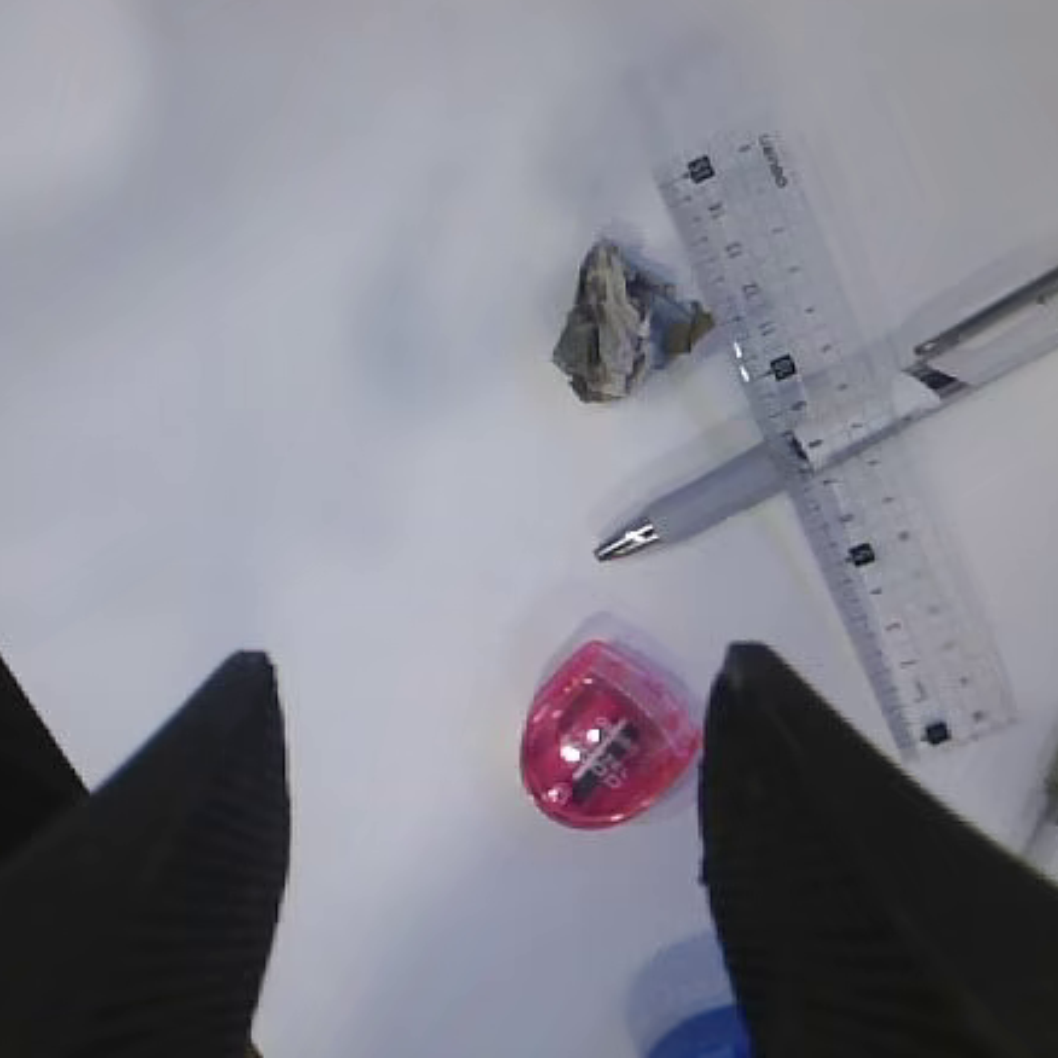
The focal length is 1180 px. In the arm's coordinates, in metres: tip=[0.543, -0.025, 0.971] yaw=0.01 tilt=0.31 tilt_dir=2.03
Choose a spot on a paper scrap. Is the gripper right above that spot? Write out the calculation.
Paper scrap: pixel (621, 320)
Spot straight below the gripper: (573, 425)
Gap right in the image ≈ 0.011 m
Gap up in the image ≈ 0.027 m
Image right, in the arm's axes = (cos(yaw), sin(yaw)) = (cos(0.01), sin(0.01)) = (1.000, 0.010)
Image up, in the arm's axes = (-sin(yaw), cos(yaw)) = (-0.010, 1.000)
Move = gap right * image right + gap up * image up = 0.011 * (1.000, 0.010) + 0.027 * (-0.010, 1.000) = (0.011, 0.027) m
Target = tip + move = (0.543, -0.025) + (0.011, 0.027) = (0.554, 0.002) m
Length of the move = sqrt(0.011^2 + 0.027^2) = 0.029 m
Lined up (within 0.02 m)? 0.029 >= 0.02, so no
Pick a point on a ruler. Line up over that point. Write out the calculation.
Ruler: pixel (834, 443)
Spot straight below the gripper: (573, 425)
Gap right in the image ≈ 0.062 m
Gap up in the image ≈ -0.003 m
Image right, in the arm's axes = (cos(yaw), sin(yaw)) = (cos(0.01), sin(0.01)) = (1.000, 0.010)
Image up, in the arm's axes = (-sin(yaw), cos(yaw)) = (-0.010, 1.000)
Move = gap right * image right + gap up * image up = 0.062 * (1.000, 0.010) + (-0.003) * (-0.010, 1.000) = (0.062, -0.002) m
Target = tip + move = (0.543, -0.025) + (0.062, -0.002) = (0.605, -0.027) m
Length of the move = sqrt(0.062^2 + (-0.002)^2) = 0.062 m
Already lined up (within 0.02 m)? 0.062 >= 0.02, so no
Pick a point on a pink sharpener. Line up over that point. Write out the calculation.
Pink sharpener: pixel (612, 733)
Spot straight below the gripper: (573, 425)
Gap right in the image ≈ 0.010 m
Gap up in the image ≈ -0.071 m
Image right, in the arm's axes = (cos(yaw), sin(yaw)) = (cos(0.01), sin(0.01)) = (1.000, 0.010)
Image up, in the arm's axes = (-sin(yaw), cos(yaw)) = (-0.010, 1.000)
Move = gap right * image right + gap up * image up = 0.010 * (1.000, 0.010) + (-0.071) * (-0.010, 1.000) = (0.011, -0.071) m
Target = tip + move = (0.543, -0.025) + (0.011, -0.071) = (0.554, -0.096) m
Length of the move = sqrt(0.011^2 + (-0.071)^2) = 0.072 m
Already lined up (within 0.02 m)? 0.072 >= 0.02, so no
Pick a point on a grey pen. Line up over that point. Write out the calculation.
Grey pen: pixel (885, 404)
Spot straight below the gripper: (573, 425)
Gap right in the image ≈ 0.074 m
Gap up in the image ≈ 0.007 m
Image right, in the arm's axes = (cos(yaw), sin(yaw)) = (cos(0.01), sin(0.01)) = (1.000, 0.010)
Image up, in the arm's axes = (-sin(yaw), cos(yaw)) = (-0.010, 1.000)
Move = gap right * image right + gap up * image up = 0.074 * (1.000, 0.010) + 0.007 * (-0.010, 1.000) = (0.074, 0.008) m
Target = tip + move = (0.543, -0.025) + (0.074, 0.008) = (0.617, -0.017) m
Length of the move = sqrt(0.074^2 + 0.008^2) = 0.074 m
Already lined up (within 0.02 m)? 0.074 >= 0.02, so no
